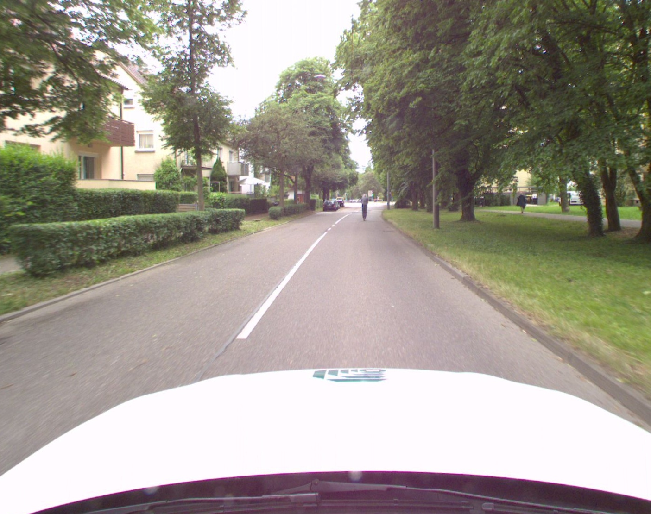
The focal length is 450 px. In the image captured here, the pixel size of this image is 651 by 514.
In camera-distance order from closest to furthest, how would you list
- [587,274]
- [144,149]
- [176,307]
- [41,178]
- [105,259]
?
1. [176,307]
2. [587,274]
3. [105,259]
4. [41,178]
5. [144,149]

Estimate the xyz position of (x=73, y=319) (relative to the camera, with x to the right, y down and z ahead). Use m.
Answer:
(-3.27, 0.78, 6.16)

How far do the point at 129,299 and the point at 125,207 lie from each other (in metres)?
11.2

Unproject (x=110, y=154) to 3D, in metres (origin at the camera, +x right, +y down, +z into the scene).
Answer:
(-10.33, -4.90, 21.66)

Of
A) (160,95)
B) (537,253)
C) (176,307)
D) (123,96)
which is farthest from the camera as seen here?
(160,95)

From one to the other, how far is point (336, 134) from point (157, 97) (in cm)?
3791

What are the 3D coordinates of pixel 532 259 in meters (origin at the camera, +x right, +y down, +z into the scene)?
(4.44, 0.04, 9.53)

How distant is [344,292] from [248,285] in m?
1.83

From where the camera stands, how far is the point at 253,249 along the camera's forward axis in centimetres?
1384

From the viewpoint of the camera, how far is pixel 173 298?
7247mm

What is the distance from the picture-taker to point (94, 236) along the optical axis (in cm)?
935

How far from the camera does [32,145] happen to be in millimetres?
16592

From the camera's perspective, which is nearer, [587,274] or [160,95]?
[587,274]

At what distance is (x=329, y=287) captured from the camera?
784 centimetres

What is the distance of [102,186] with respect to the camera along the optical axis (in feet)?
58.9

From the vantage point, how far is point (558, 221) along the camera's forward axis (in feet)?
75.1

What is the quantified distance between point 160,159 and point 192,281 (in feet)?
78.2

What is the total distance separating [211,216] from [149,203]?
4.28 metres

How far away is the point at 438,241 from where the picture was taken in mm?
13946

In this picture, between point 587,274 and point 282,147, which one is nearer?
point 587,274

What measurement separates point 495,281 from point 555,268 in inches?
77.0

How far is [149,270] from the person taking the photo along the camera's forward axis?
10089 millimetres

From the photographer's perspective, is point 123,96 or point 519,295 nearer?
point 519,295
